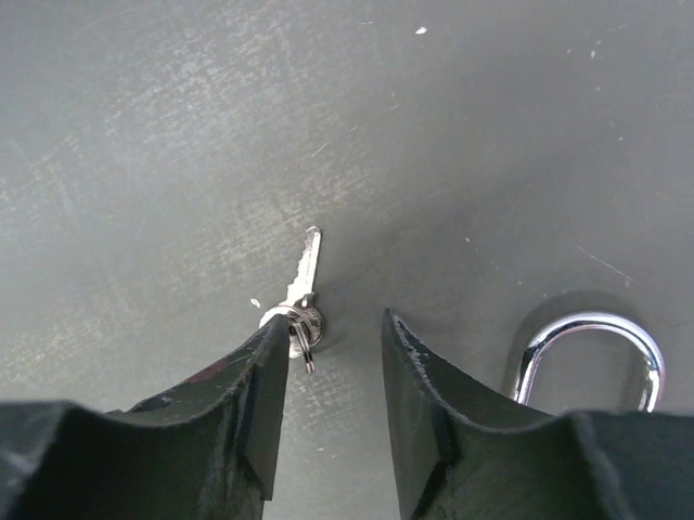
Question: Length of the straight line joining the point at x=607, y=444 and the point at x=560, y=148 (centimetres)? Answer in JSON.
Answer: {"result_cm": 12.1}

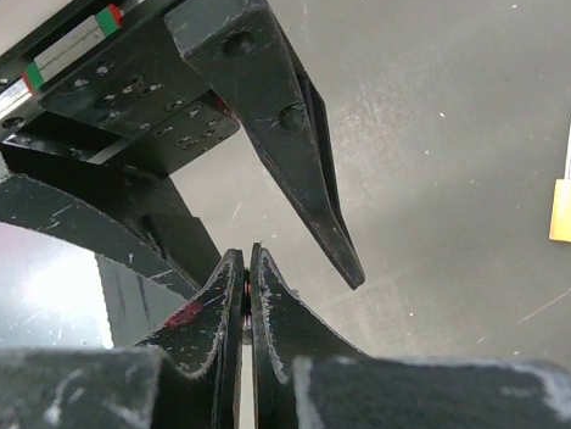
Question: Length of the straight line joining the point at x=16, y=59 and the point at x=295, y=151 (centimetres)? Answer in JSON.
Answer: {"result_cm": 7.8}

